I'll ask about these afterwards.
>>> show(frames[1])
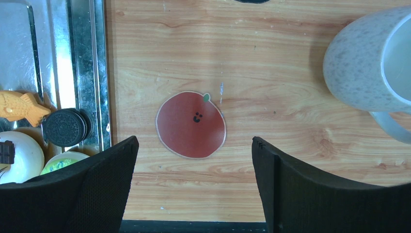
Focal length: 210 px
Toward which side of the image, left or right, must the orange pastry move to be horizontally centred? right
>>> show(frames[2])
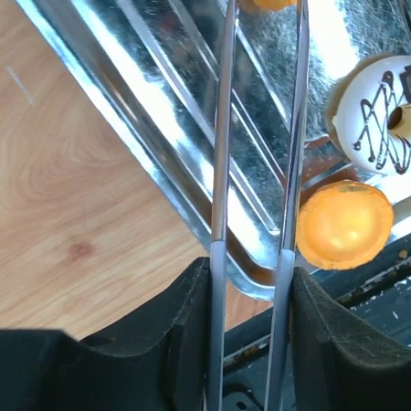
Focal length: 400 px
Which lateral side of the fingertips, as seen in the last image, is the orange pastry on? right
